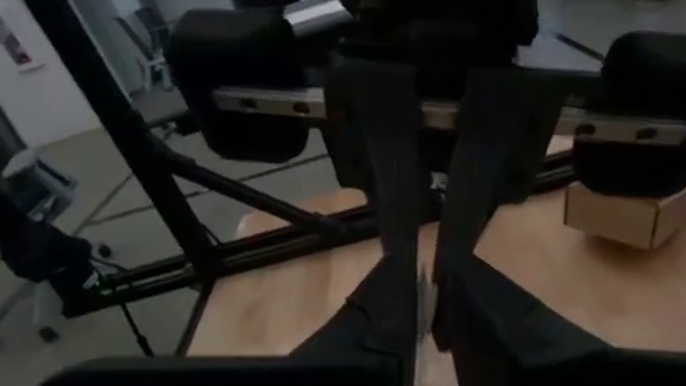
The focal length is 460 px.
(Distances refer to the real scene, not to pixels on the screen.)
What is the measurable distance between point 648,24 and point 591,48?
0.482 m

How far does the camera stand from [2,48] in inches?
180.24

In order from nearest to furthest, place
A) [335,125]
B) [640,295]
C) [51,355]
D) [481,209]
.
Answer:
[481,209]
[335,125]
[640,295]
[51,355]

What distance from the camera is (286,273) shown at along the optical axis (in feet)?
2.344

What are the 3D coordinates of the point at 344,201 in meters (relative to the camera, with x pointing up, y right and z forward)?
(-0.015, 0.005, 0.821)

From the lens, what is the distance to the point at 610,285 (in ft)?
1.589

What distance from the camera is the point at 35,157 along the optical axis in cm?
201.8

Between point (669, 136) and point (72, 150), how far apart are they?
556.9 centimetres

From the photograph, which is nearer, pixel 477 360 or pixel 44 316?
pixel 477 360

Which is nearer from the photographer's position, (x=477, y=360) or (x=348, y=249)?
(x=477, y=360)

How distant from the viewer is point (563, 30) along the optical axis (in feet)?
11.225

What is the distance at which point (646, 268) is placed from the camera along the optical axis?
48.5 cm

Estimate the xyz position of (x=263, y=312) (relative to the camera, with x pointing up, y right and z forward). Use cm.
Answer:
(-16.8, -11.1, 65.6)

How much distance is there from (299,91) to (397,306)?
11.5 cm

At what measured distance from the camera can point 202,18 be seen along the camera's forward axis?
0.159m

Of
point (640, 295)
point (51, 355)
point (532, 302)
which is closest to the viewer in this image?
point (532, 302)

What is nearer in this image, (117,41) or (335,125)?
(335,125)

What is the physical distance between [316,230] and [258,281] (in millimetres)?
118

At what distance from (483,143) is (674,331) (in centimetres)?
42.5

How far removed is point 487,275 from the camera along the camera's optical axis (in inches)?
3.23

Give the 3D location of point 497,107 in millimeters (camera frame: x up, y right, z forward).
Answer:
(26, 47, 133)

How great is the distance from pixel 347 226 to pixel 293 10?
71.5 cm

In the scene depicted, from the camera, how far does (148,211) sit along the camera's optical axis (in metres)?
2.974
